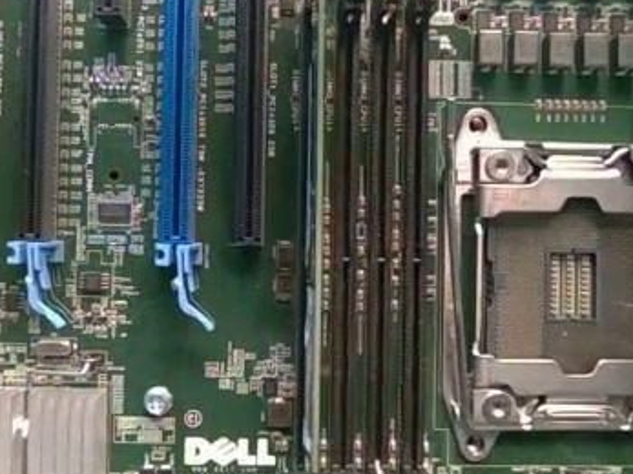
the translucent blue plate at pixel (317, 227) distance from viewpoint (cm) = not in view
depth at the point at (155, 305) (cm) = 21
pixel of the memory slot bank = (373, 228)
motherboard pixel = (126, 374)
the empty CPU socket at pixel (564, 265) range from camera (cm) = 22
